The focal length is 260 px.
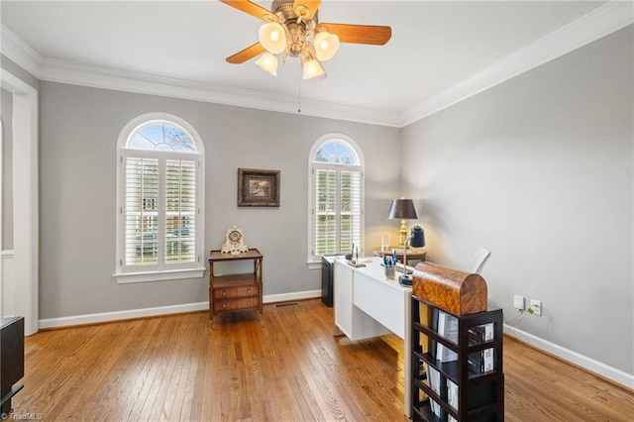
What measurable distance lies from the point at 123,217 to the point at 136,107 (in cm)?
130

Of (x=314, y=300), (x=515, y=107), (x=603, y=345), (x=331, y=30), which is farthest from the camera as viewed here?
(x=314, y=300)

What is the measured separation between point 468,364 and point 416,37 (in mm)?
2530

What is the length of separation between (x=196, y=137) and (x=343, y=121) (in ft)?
6.85

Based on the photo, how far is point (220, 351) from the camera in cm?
240

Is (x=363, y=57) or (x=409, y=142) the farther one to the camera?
(x=409, y=142)

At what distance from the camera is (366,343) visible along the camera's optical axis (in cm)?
256

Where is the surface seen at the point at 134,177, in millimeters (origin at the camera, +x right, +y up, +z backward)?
(-2139, 388, -3045)

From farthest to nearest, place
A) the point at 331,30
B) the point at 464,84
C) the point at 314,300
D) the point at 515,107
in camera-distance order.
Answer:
the point at 314,300 → the point at 464,84 → the point at 515,107 → the point at 331,30

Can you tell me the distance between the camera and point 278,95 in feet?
11.6

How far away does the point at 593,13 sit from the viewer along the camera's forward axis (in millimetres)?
2027

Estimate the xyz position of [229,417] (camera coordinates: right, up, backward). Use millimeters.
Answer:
(-552, -1300, -1638)

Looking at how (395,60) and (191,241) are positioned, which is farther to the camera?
(191,241)

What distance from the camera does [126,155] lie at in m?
3.01

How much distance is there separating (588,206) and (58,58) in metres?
5.15

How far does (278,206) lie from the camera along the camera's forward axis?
363 centimetres

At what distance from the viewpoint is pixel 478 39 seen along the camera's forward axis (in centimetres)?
234

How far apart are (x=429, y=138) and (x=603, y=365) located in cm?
294

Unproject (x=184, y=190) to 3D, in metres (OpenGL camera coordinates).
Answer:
(-1.64, 0.25, -3.23)

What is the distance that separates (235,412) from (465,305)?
1.56 meters

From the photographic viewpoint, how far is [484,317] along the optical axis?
1.36 meters

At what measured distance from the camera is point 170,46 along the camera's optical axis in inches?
96.7

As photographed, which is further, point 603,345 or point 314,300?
point 314,300
